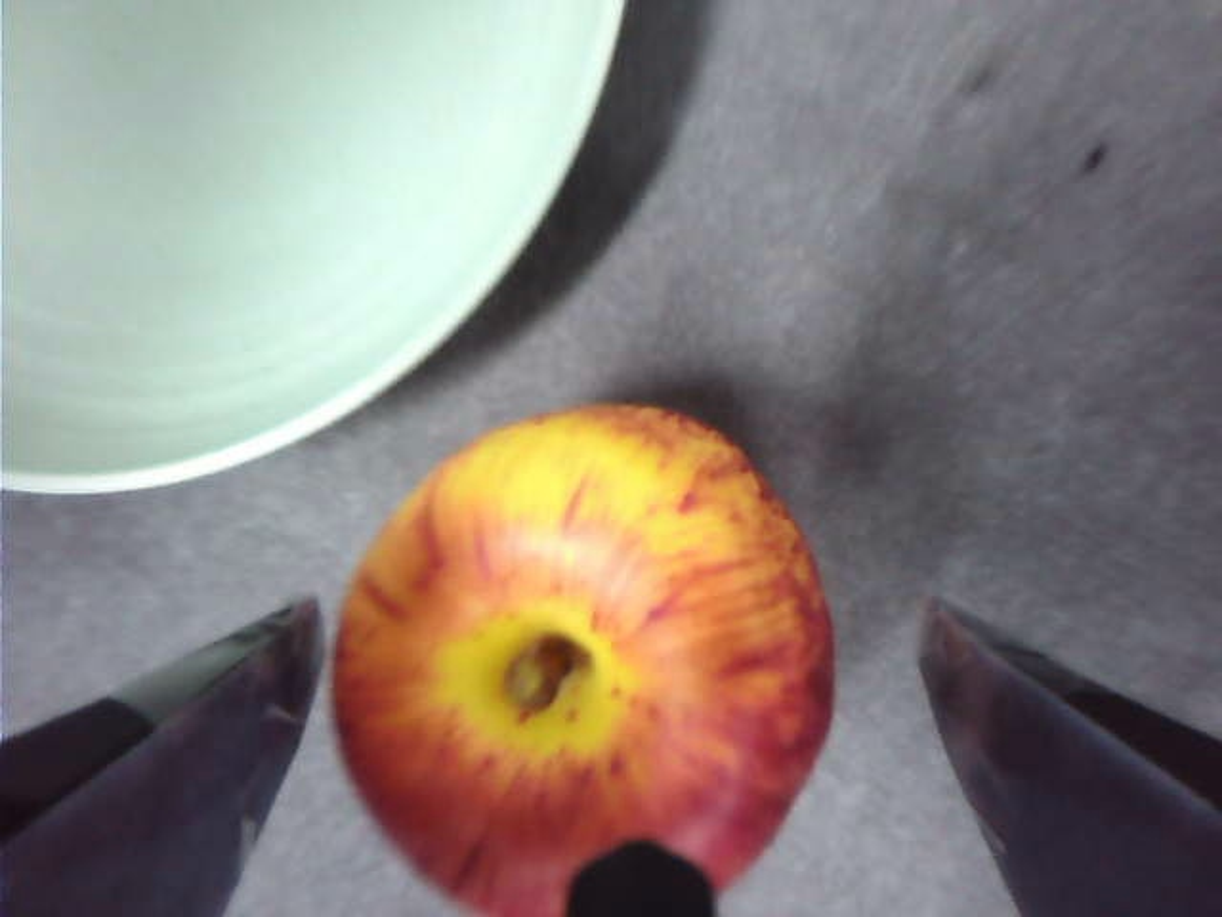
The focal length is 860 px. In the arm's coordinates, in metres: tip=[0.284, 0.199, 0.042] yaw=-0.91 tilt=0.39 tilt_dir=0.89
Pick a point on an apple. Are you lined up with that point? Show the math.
Apple: at (583, 650)
Spot straight below the gripper: (625, 622)
Gap right in the image: about -0.004 m
Gap up in the image: about 0.000 m
Image right, in the arm's axes = (cos(yaw), sin(yaw)) = (cos(-0.91), sin(-0.91)) = (0.614, -0.790)
Image up, in the arm's axes = (-sin(yaw), cos(yaw)) = (0.790, 0.614)
Move = gap right * image right + gap up * image up = -0.004 * (0.614, -0.790) + 0.000 * (0.790, 0.614) = (-0.002, 0.003) m
Target = tip + move = (0.284, 0.199) + (-0.002, 0.003) = (0.282, 0.202) m
Distance to move = sqrt((-0.002)^2 + 0.003^2) = 0.004 m
Lined up (within 0.02 m)? 0.004 < 0.02, so yes
